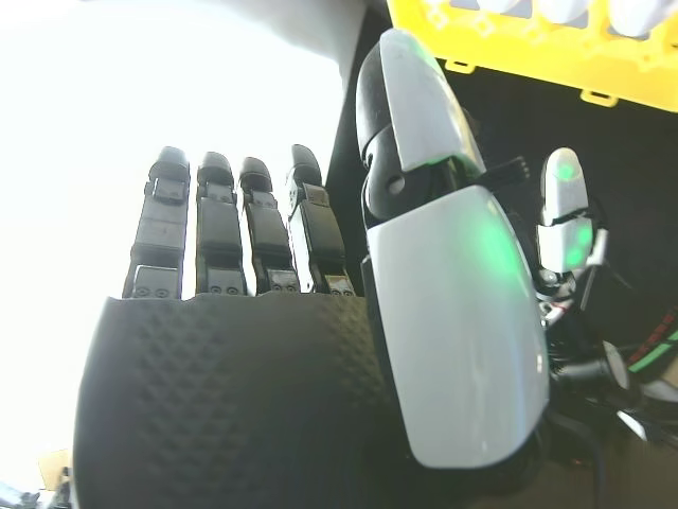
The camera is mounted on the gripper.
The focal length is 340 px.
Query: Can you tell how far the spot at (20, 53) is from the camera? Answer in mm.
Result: 253 mm
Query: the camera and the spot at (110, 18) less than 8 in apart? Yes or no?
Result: No
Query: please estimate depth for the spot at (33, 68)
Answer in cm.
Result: 26.3 cm
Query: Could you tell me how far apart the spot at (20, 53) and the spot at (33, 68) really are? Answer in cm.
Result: 1.2 cm
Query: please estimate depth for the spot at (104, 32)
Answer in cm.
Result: 28.8 cm
